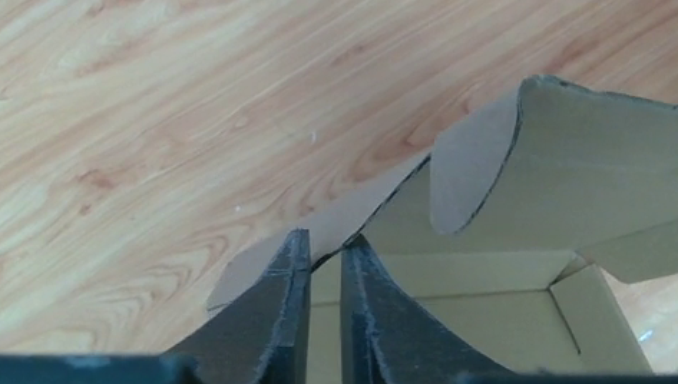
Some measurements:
(1) How far is pixel <159, 0> from where the picture was taken in centimeters? Roughly is fine. Tell me briefly.
Solution: About 42 centimetres.
(2) Is pixel <430, 361> less than 10 centimetres out from the lens? Reply YES or NO.
Solution: YES
(3) Camera-wise, pixel <631, 26> or pixel <384, 305>, which is closer? Tell me briefly.
Solution: Pixel <384, 305> sits closer.
